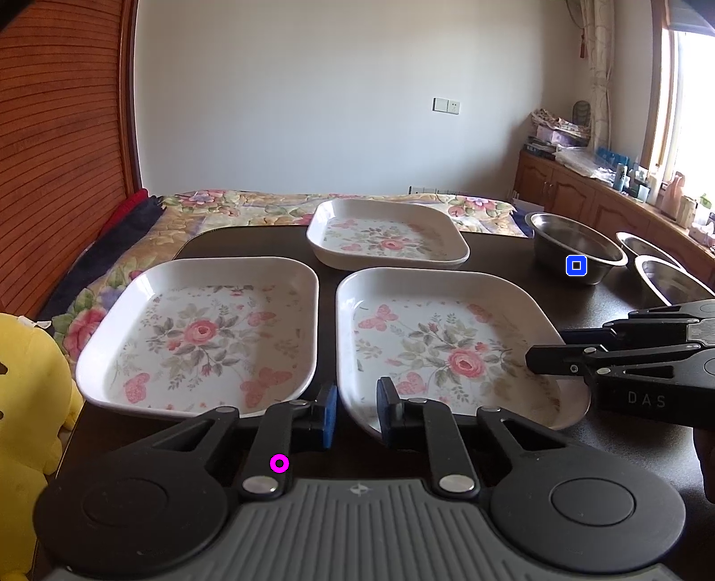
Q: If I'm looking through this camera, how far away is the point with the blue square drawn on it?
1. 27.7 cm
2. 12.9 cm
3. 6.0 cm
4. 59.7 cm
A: 1
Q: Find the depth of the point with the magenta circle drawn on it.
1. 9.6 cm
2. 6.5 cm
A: 2
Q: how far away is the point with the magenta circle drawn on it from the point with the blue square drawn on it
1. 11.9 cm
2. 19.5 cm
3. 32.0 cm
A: 3
